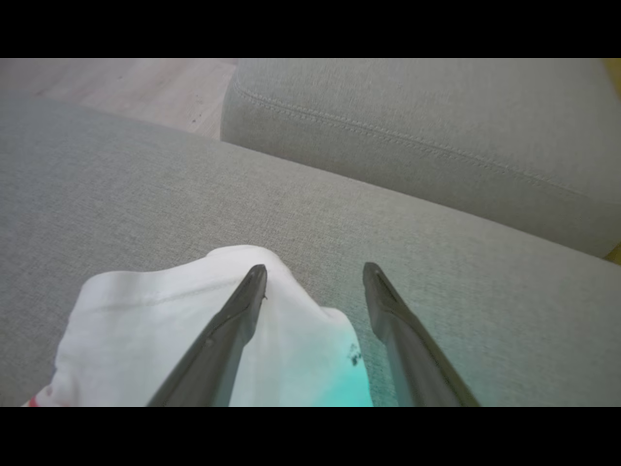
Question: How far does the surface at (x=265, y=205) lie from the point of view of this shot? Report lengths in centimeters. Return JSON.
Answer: {"estimate_cm": 16.2}

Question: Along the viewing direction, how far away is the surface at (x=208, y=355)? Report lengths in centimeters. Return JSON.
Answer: {"estimate_cm": 6.4}

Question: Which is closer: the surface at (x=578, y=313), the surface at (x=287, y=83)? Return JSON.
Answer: {"estimate": "surface at (x=578, y=313)"}

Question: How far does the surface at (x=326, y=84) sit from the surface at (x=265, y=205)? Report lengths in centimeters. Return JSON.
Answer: {"estimate_cm": 20.2}

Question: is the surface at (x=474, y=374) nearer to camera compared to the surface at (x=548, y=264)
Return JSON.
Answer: {"estimate": true}

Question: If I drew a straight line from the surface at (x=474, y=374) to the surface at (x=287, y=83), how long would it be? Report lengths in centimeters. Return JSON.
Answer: {"estimate_cm": 32.4}

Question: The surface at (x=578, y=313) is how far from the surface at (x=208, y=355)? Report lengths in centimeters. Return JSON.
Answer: {"estimate_cm": 20.6}

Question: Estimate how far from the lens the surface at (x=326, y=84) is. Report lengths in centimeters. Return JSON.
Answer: {"estimate_cm": 27.2}

